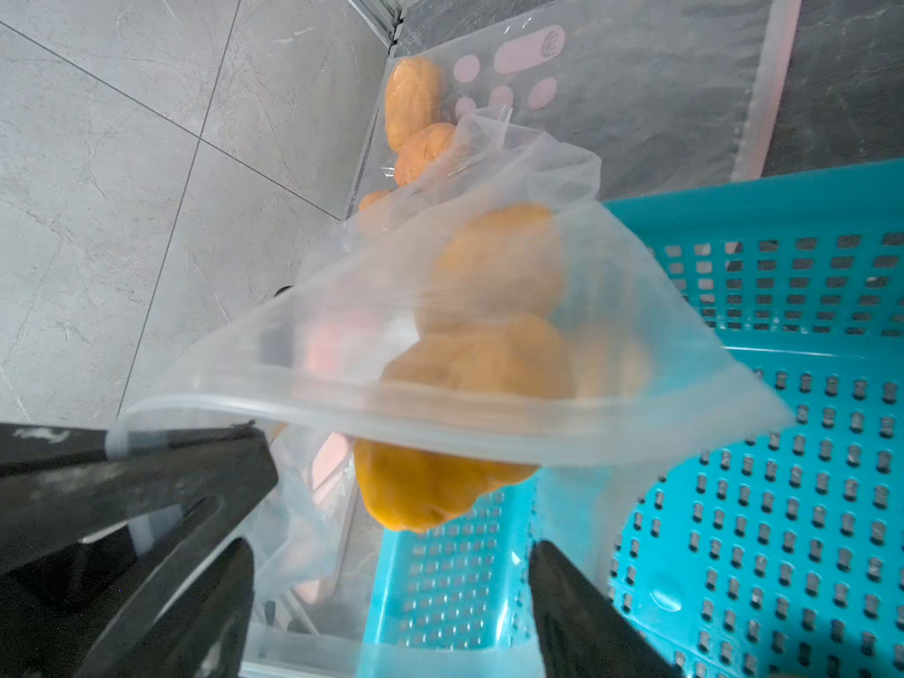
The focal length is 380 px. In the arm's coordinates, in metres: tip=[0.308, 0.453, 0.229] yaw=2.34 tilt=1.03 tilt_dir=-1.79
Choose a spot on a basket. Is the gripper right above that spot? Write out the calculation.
Basket: pixel (783, 561)
Spot straight below the gripper: (619, 512)
Gap right in the picture ≈ 0.071 m
Gap up in the picture ≈ -0.017 m
Picture right, in the arm's axes = (cos(yaw), sin(yaw)) = (cos(2.34), sin(2.34)) = (-0.696, 0.718)
Picture up, in the arm's axes = (-sin(yaw), cos(yaw)) = (-0.718, -0.696)
Move = gap right × picture right + gap up × picture up = 0.071 × (-0.696, 0.718) + (-0.017) × (-0.718, -0.696) = (-0.037, 0.063) m
Goal = tip + move = (0.308, 0.453) + (-0.037, 0.063) = (0.271, 0.516) m
Length of the move = √((-0.037)² + 0.063²) = 0.073 m
Lined up (within 0.02 m)? 0.073 ≥ 0.02, so no
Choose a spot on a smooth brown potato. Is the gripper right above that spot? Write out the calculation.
Smooth brown potato: pixel (413, 88)
Spot straight below the gripper: (619, 512)
Gap right in the picture ≈ -0.111 m
Gap up in the picture ≈ 0.367 m
Picture right, in the arm's axes = (cos(yaw), sin(yaw)) = (cos(2.34), sin(2.34)) = (-0.696, 0.718)
Picture up, in the arm's axes = (-sin(yaw), cos(yaw)) = (-0.718, -0.696)
Move = gap right × picture right + gap up × picture up = -0.111 × (-0.696, 0.718) + 0.367 × (-0.718, -0.696) = (-0.186, -0.335) m
Goal = tip + move = (0.308, 0.453) + (-0.186, -0.335) = (0.122, 0.118) m
Length of the move = √((-0.186)² + (-0.335)²) = 0.383 m
Lined up (within 0.02 m)? 0.383 ≥ 0.02, so no
